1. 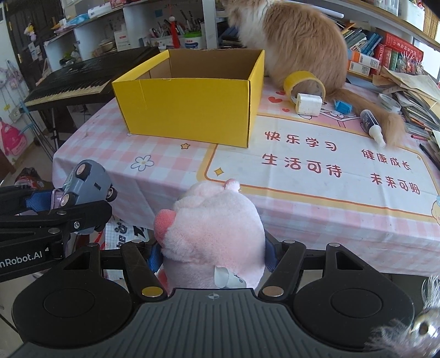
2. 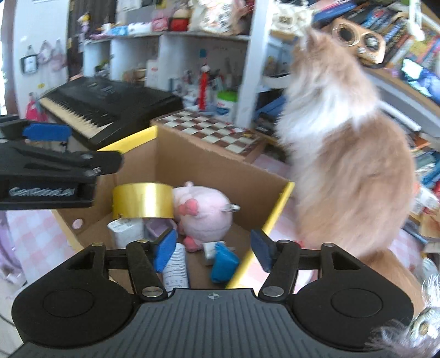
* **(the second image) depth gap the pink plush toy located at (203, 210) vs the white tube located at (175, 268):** 3 cm.
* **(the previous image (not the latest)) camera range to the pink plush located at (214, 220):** 10 cm.
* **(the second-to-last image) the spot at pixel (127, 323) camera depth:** 4 cm.
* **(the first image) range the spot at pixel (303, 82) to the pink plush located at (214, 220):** 41 cm.
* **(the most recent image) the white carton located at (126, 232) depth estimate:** 22 cm.
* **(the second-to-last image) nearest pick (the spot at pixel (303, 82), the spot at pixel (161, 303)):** The spot at pixel (161, 303).
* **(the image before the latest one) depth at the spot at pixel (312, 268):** 8 cm.
